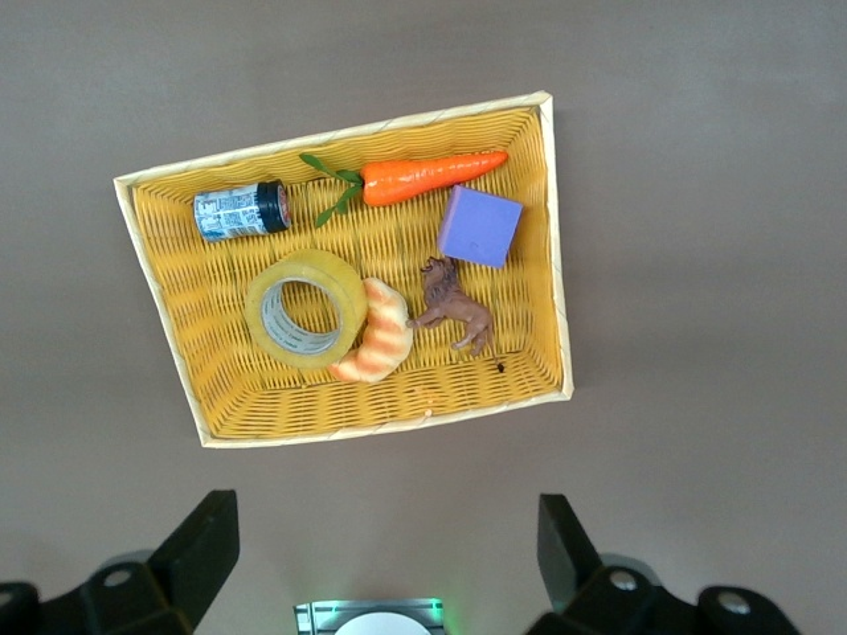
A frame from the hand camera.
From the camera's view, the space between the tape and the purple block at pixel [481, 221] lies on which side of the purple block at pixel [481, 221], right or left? left
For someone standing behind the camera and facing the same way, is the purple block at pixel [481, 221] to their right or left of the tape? right
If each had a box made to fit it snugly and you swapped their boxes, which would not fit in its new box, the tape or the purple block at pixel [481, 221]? the tape
